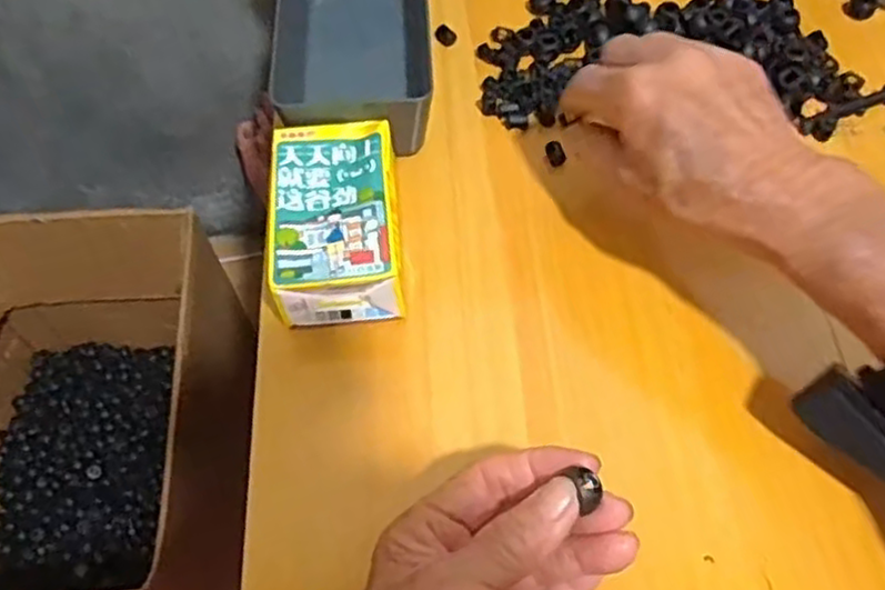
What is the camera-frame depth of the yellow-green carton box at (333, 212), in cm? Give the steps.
Opposite edges: (330, 124), (330, 325)
Physical size parallel to the image plane: about 10.7 cm
Apparent size = 325 - 124 = 201 px
Focal length: about 780 px
Distance = focal length * physical size / apparent size = 780 * 10.7 / 201 = 41.5 cm
